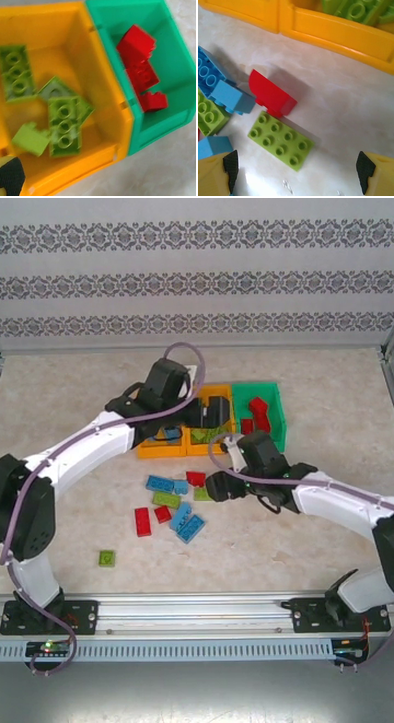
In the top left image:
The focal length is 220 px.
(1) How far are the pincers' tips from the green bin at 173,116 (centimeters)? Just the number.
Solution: 20.4
